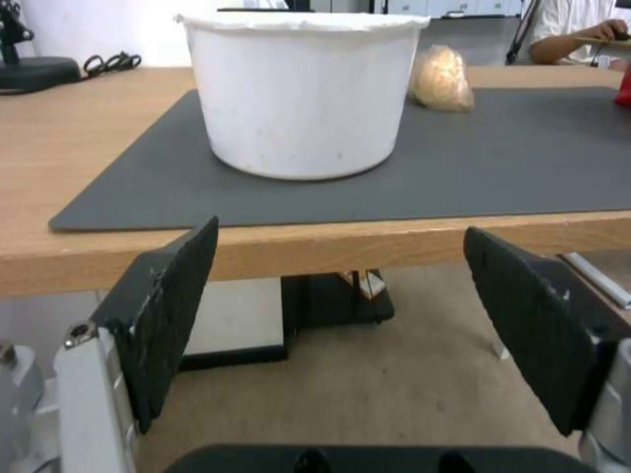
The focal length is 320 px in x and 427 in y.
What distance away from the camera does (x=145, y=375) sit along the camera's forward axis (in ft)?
0.277

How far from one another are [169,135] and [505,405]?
1.180 m

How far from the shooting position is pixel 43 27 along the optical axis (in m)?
0.717

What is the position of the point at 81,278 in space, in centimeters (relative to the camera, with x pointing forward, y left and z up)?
(22.2, 16.3, -2.1)

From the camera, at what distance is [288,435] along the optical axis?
976 mm

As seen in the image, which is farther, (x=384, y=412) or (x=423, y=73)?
(x=384, y=412)

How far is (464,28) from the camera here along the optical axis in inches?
116.43

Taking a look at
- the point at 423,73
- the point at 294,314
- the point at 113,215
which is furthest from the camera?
the point at 294,314

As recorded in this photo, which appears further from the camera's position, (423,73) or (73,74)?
(73,74)

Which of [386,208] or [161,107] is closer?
[386,208]

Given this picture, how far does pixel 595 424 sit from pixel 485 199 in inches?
8.62

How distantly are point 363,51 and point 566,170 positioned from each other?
0.226 m

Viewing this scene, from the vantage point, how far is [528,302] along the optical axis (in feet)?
0.291

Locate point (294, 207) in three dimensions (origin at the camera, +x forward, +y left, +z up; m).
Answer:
(0.254, 0.015, 0.019)

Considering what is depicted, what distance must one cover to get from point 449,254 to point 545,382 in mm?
176

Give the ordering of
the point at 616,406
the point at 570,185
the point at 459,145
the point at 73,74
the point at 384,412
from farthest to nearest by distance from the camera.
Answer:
the point at 384,412, the point at 73,74, the point at 459,145, the point at 570,185, the point at 616,406

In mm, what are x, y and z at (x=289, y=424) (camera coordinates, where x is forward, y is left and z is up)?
(1007, 77, -438)

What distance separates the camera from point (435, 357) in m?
1.196

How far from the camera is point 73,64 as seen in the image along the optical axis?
2.012ft

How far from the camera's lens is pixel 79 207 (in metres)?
0.242

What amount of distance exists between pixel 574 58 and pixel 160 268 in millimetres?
2324

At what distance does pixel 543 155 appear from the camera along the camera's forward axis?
0.334 m

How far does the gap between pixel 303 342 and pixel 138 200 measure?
3.416 ft
